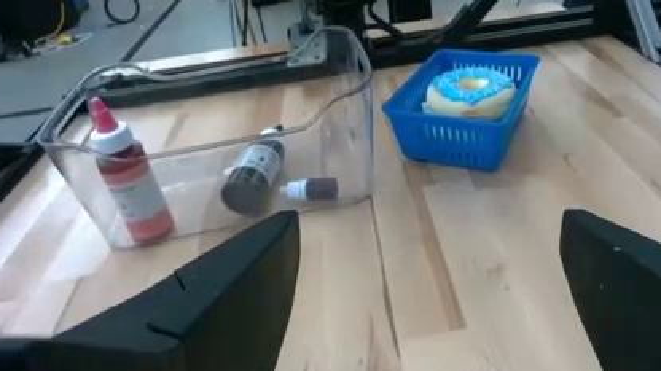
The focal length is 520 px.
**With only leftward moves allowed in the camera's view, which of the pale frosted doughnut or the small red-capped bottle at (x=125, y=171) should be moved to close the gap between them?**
the pale frosted doughnut

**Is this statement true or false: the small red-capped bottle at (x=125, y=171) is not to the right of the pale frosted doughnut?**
true

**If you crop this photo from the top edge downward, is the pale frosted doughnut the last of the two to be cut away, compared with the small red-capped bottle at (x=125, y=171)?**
no

